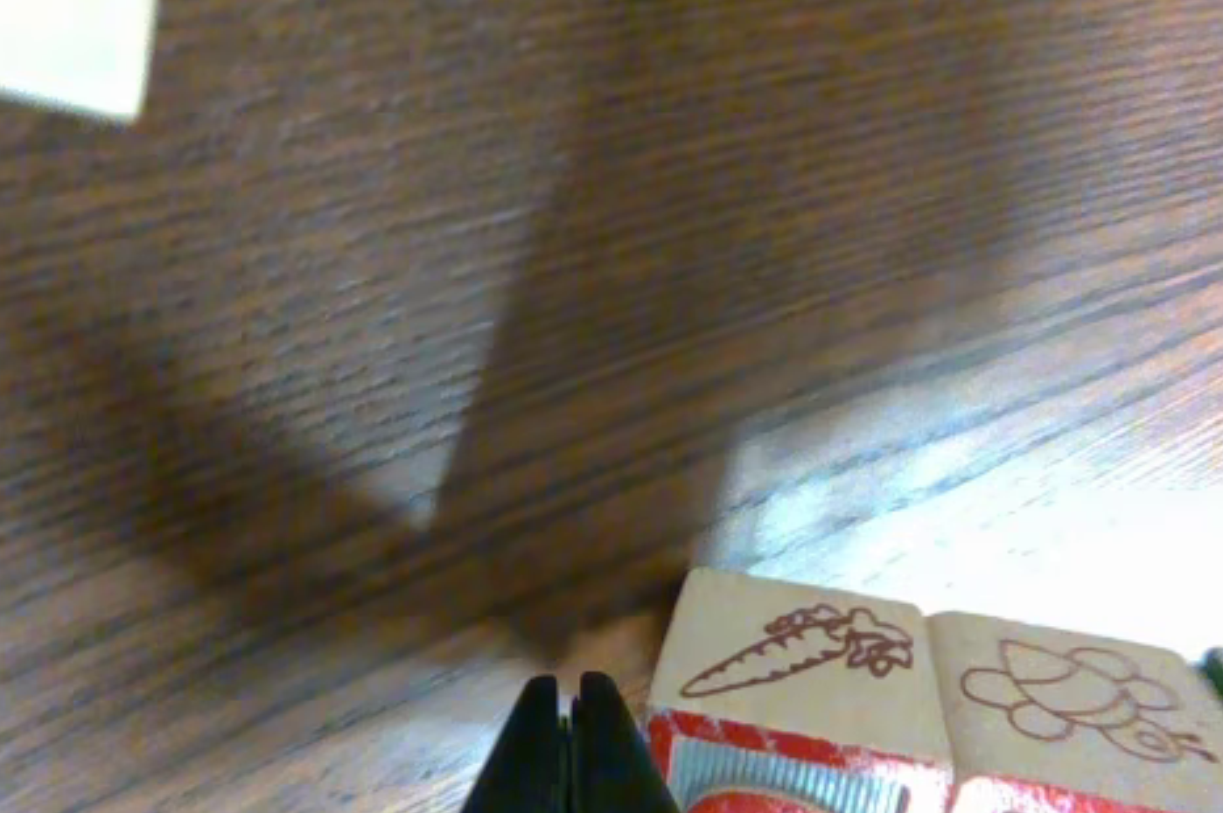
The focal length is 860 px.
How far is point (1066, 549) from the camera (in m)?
0.171
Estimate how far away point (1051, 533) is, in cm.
16.6
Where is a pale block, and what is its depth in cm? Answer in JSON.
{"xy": [796, 719], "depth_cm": 8.7}
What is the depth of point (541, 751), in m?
0.075
